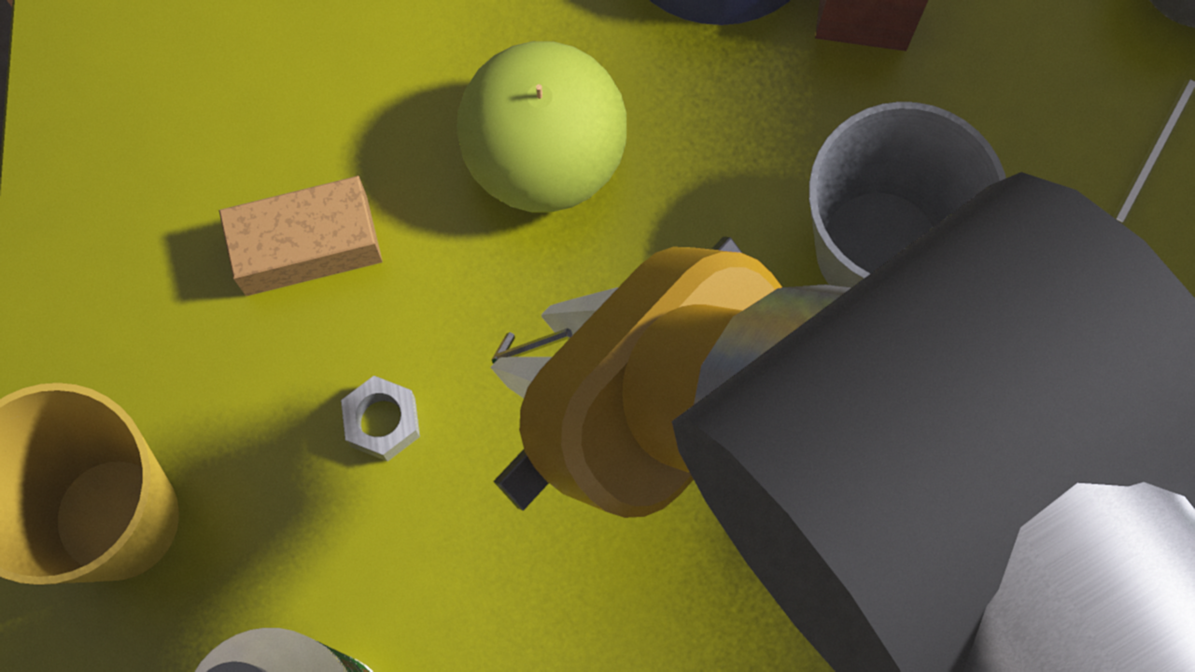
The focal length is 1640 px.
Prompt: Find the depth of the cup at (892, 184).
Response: 78.0 cm.

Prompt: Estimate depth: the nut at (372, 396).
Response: 75.3 cm.

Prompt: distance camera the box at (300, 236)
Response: 75.5 cm.

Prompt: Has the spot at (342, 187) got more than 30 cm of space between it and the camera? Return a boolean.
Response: True

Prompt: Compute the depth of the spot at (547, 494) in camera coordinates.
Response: 75.5 cm.

